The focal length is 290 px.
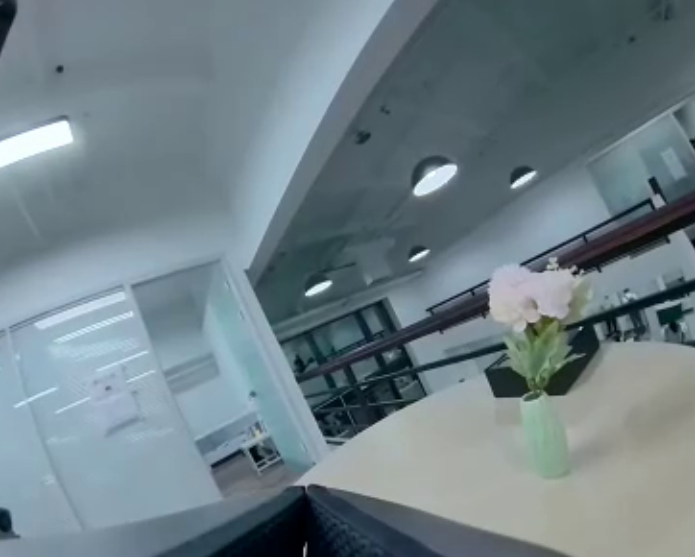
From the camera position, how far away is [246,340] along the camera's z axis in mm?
2576

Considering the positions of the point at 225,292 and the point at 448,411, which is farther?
the point at 225,292

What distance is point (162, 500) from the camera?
60.89 inches

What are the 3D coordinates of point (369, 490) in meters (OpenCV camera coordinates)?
(0.059, 0.445, 0.518)

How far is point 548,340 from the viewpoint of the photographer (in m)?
0.312

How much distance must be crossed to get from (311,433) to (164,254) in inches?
83.94

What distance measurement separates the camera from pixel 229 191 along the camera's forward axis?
8.709ft

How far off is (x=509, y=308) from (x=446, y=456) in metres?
0.388

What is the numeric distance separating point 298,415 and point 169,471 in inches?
46.87

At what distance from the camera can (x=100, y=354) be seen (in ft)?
5.977

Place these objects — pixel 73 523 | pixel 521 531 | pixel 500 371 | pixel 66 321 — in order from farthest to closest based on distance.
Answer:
1. pixel 66 321
2. pixel 73 523
3. pixel 500 371
4. pixel 521 531

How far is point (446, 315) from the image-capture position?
1.261 meters

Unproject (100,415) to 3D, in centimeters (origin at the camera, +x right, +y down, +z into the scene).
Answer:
(-191.7, 99.7, 161.6)

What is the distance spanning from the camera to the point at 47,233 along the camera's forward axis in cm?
192.7

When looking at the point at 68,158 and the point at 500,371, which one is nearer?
the point at 500,371

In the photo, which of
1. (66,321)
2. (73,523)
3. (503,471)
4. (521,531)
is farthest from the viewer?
(66,321)

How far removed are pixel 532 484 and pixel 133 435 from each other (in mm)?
2523

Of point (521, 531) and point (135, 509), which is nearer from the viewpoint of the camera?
point (521, 531)

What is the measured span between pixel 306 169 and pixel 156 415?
2.145 meters

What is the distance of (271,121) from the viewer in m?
1.855

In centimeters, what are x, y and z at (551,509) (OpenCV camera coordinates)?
(27.1, 27.1, 25.9)

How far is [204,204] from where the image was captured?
276.8cm

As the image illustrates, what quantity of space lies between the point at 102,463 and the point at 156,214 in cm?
228.5
